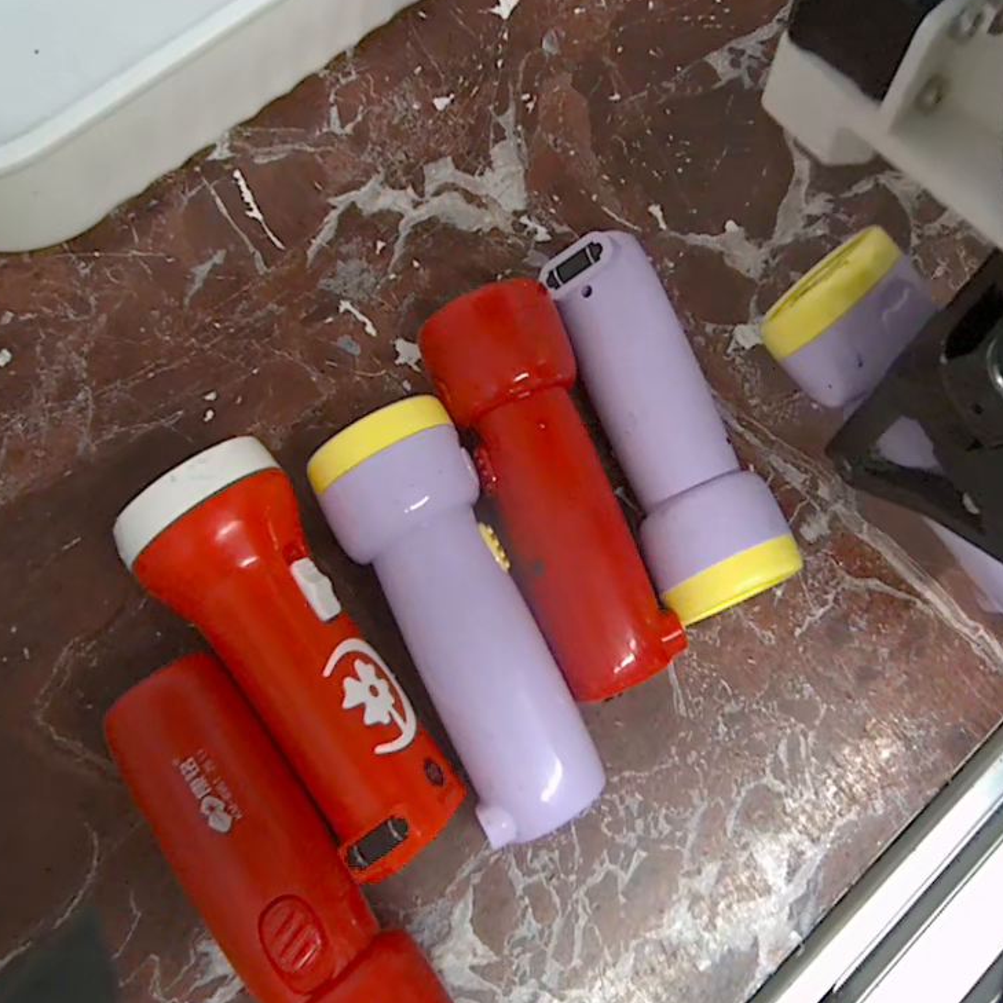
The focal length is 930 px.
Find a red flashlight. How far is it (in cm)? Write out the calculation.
Location: (497, 355)
Endpoints: (473, 294), (637, 683)
Size in the image = √((637 - 473)² + (683 - 294)²) = 422 px
Actual size ≈ 11.8 cm
Distance from the camera = focal length × actual size / size in the image = 930 × 11.8 / 422 = 26.0 cm
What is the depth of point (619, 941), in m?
0.279
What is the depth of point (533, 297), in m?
0.284
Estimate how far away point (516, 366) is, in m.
0.278
